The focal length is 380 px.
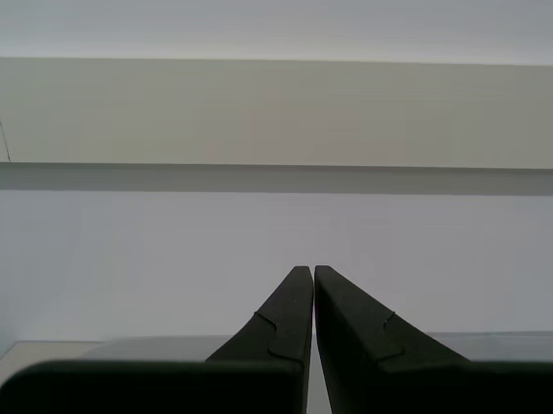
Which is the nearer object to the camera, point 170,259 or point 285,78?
point 285,78

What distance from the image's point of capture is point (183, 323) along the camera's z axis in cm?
56.4

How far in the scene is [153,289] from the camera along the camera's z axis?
54.4 cm

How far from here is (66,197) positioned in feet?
1.64

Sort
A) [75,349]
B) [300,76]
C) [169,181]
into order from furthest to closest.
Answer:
[75,349]
[169,181]
[300,76]

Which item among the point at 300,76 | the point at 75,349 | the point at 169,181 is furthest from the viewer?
the point at 75,349

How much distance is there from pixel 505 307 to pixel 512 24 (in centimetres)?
39.0

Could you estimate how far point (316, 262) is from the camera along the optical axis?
0.54 meters

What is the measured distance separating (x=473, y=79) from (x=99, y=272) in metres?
0.53

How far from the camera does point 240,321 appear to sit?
565 mm

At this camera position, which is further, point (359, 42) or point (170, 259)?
point (170, 259)

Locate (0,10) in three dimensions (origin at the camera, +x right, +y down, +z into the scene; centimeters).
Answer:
(-29.8, -21.3, 41.4)

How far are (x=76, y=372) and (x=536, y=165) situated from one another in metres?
0.52

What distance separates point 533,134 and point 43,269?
25.57 inches

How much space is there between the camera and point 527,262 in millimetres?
545

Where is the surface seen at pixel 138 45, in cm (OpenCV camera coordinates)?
(-15.4, -18.0, 42.8)

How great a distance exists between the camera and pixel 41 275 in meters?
0.53

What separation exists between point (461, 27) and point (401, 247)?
279mm

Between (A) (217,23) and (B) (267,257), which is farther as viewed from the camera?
(B) (267,257)

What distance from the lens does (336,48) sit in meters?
0.43

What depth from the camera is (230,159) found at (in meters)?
0.43

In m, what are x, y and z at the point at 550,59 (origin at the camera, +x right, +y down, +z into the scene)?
(0.315, -0.170, 0.441)

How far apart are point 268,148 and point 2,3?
32.4cm
